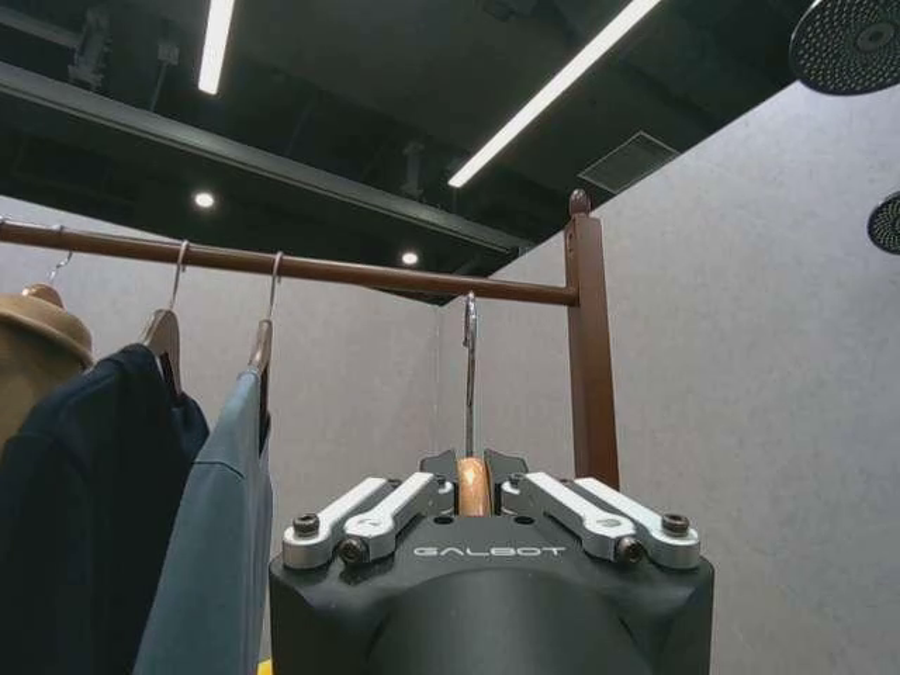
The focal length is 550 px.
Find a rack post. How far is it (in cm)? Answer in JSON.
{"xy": [588, 319], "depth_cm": 64.5}
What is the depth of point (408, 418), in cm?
250.5
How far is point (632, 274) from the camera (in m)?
1.653
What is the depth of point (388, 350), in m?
2.563
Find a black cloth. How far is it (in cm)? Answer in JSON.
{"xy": [94, 467], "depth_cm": 34.2}
